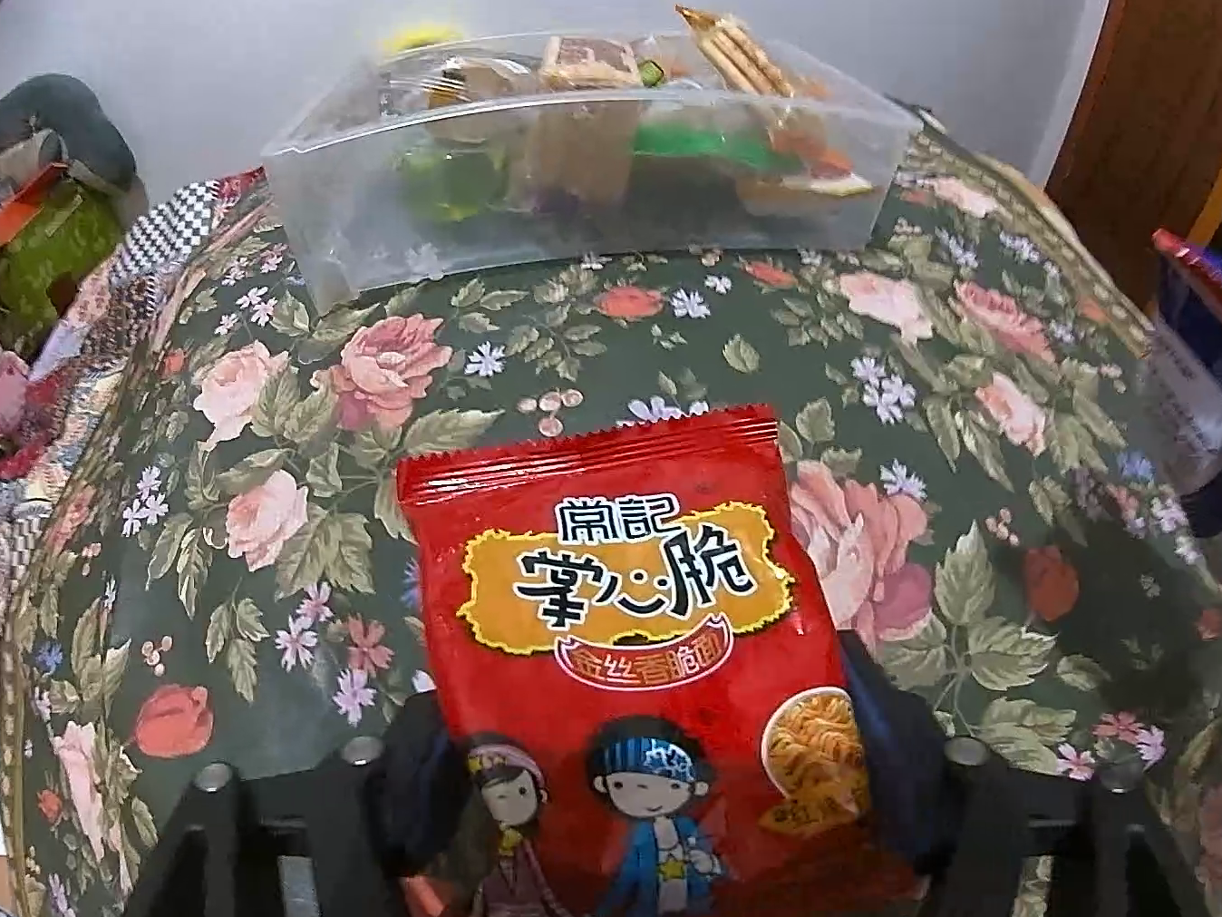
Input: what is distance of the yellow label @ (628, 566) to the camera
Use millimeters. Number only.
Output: 106
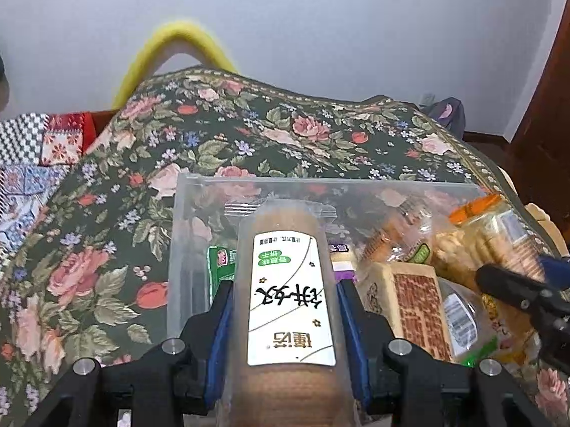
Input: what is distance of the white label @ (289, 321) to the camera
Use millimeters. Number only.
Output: 92
